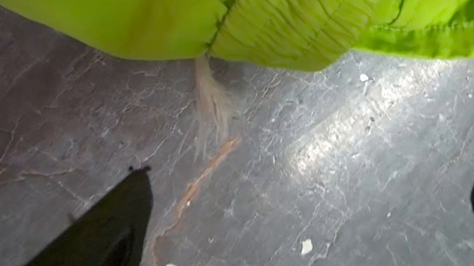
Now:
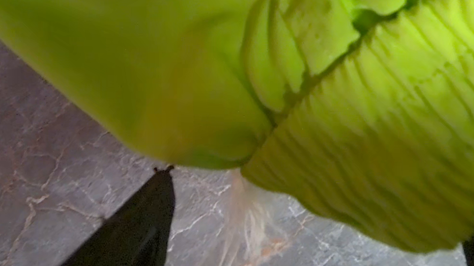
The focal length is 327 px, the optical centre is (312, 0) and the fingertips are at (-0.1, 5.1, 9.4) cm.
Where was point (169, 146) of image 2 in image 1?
[157, 47]
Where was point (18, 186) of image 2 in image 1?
out of view
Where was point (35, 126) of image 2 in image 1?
out of view
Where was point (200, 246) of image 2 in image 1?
[166, 167]
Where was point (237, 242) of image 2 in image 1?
[197, 152]
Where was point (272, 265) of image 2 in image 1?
[229, 161]
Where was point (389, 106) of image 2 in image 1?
out of view
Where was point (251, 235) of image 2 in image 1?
[209, 141]
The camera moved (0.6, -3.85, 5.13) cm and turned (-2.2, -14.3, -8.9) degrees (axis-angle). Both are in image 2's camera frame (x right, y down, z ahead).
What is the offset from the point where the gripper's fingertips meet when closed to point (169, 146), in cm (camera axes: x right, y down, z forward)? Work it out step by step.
Same point in image 1: (157, 47)
Lens distortion: small
With the camera's turn undone = (157, 47) rotated by (2.2, 14.3, 8.9) degrees = (244, 15)
Disparity in y = 15 − 146 = -131 px
Pixels from centre = 15 − 0 = 15 px
Depth = (focal length × move down − pixels from centre × move ahead) ÷ disparity = (327 × (-3.85) − 15 × 5.13) ÷ (-131) = (-1258.95 − 76.95) ÷ (-131) = -1335.9 ÷ (-131) = 10.2 cm
Right of the camera ≈ -4.5 cm
Down from the camera ≈ 4.3 cm
From the fingertips = (right, down, depth) − fingertips = (-4.5, 4.3, 10.2) − (-0.1, 5.1, 9.4) = (-4.4, -0.8, 0.8) cm
Between the fingers? maybe
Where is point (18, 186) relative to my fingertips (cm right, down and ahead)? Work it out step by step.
Same point in image 1: out of view, so can't triangulate
Estimated depth ≈ 17.0 cm
Right of the camera ≈ -15.4 cm
Down from the camera ≈ 9.1 cm
From the fingertips = (right, down, depth) − fingertips = (-15.4, 9.1, 17.0) − (-0.1, 5.1, 9.4) = (-15.3, 4.0, 7.6) cm
Between the fingers? no
